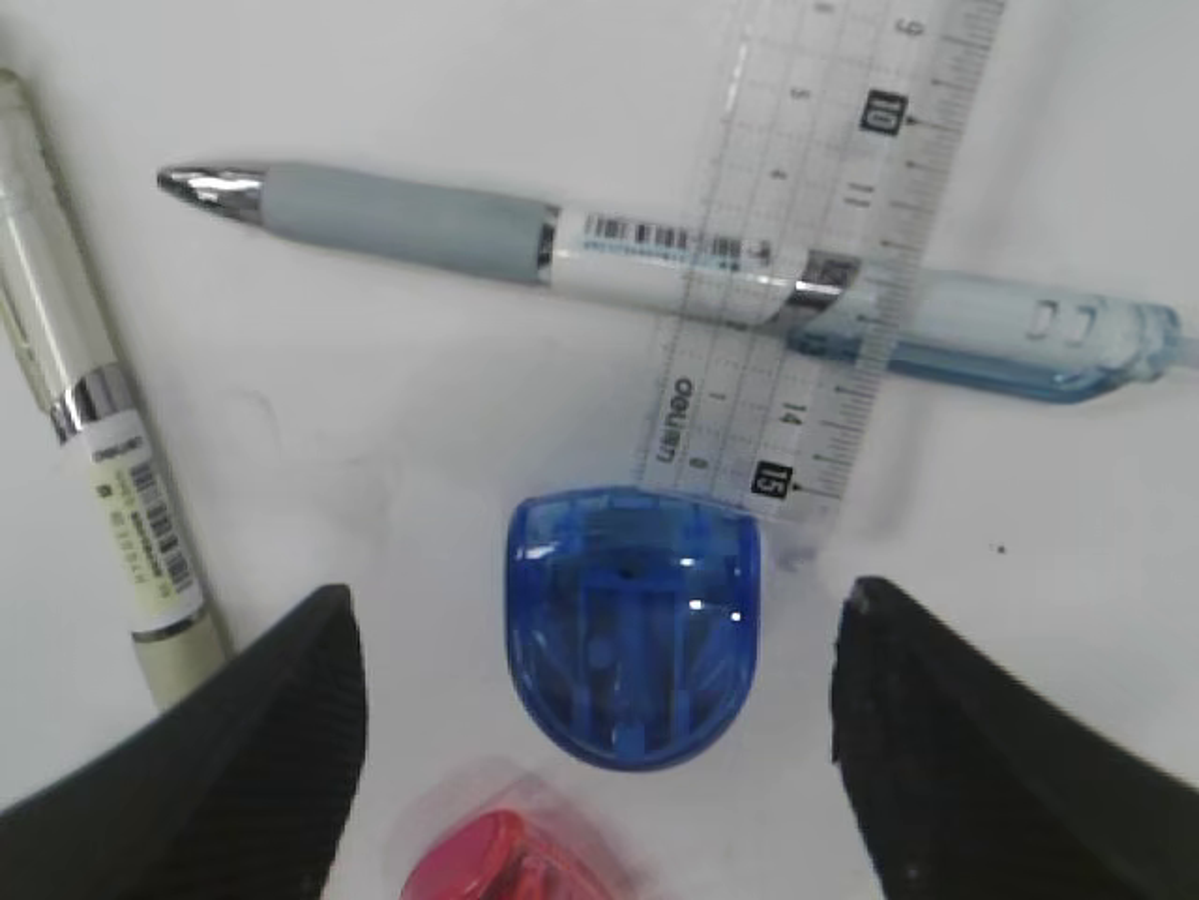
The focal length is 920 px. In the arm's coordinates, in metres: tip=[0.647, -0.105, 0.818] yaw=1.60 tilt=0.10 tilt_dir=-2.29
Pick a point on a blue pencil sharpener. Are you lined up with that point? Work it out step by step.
Blue pencil sharpener: at (636, 625)
Spot straight below the gripper: (597, 569)
Gap right in the image ≈ 0.006 m
Gap up in the image ≈ -0.008 m
Image right, in the arm's axes = (cos(yaw), sin(yaw)) = (cos(1.60), sin(1.60)) = (-0.029, 1.000)
Image up, in the arm's axes = (-sin(yaw), cos(yaw)) = (-1.000, -0.029)
Move = gap right · image right + gap up · image up = 0.006 · (-0.029, 1.000) + (-0.008) · (-1.000, -0.029) = (0.008, 0.006) m
New position = tip + move = (0.647, -0.105) + (0.008, 0.006) = (0.655, -0.099) m
Distance to move = √(0.008² + 0.006²) = 0.010 m
Lined up (within 0.02 m)? 0.010 < 0.02, so yes
